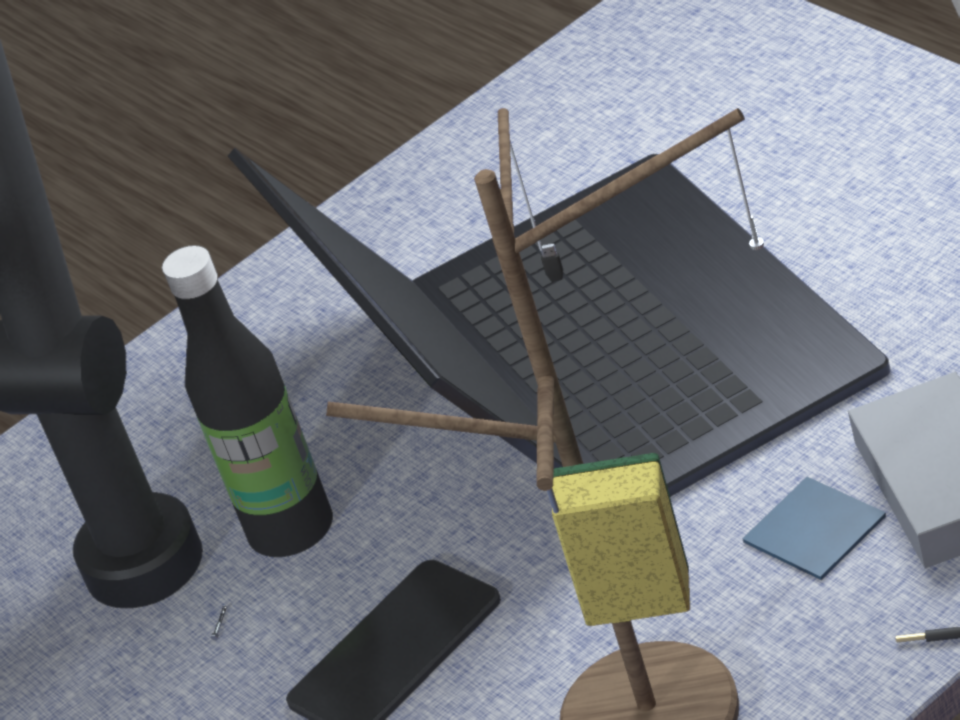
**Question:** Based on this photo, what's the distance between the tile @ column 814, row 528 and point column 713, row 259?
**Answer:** Between the tile @ column 814, row 528 and point column 713, row 259, the distance is 0.28 m.

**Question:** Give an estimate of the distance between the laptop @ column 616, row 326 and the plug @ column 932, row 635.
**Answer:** The direct distance between the laptop @ column 616, row 326 and the plug @ column 932, row 635 works out to 0.38 m.

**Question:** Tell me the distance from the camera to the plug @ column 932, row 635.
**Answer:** The plug @ column 932, row 635 lies at roughly 1.83 m from the camera.

